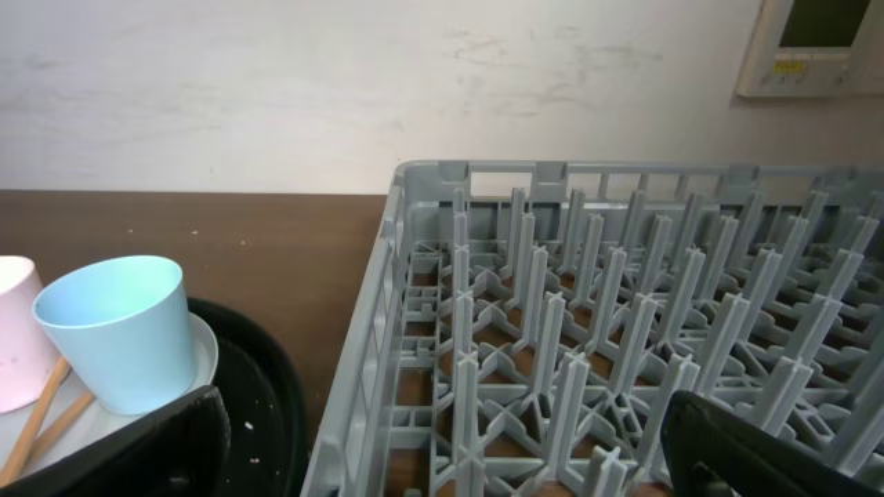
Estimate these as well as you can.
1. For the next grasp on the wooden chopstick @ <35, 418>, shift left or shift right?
Left, I think.
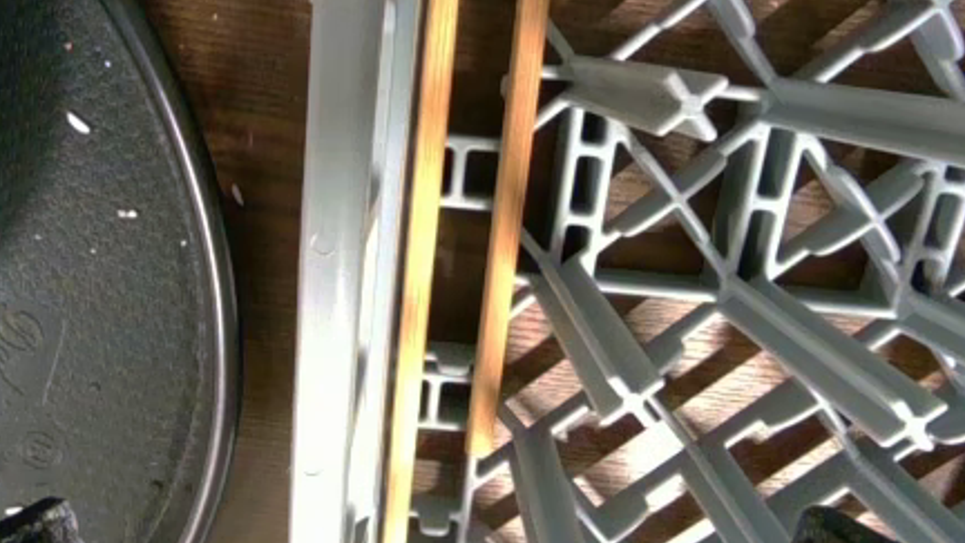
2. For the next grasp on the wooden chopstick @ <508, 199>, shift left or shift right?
Right, I think.
